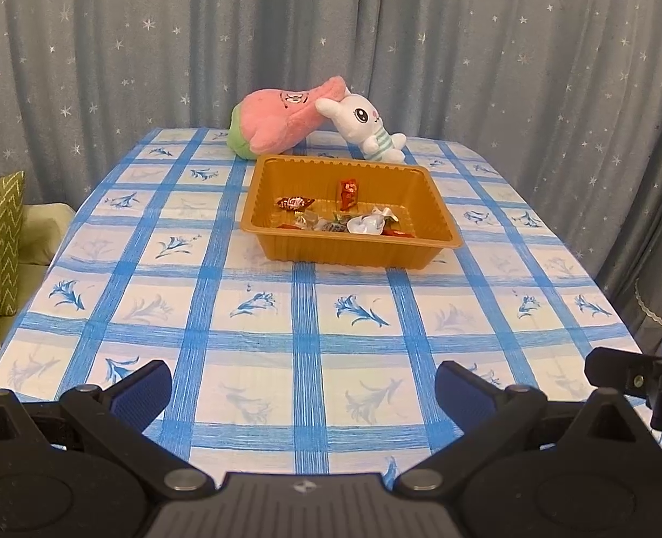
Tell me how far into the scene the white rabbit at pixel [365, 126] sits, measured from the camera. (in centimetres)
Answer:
69.9 centimetres
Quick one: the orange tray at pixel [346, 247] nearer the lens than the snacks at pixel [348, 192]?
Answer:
yes
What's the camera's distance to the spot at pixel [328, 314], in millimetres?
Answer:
452 millimetres
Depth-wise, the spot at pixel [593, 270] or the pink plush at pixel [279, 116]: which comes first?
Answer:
the pink plush at pixel [279, 116]
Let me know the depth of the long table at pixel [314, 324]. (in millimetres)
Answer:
439 millimetres
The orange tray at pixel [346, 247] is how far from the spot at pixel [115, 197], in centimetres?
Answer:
40.4 centimetres
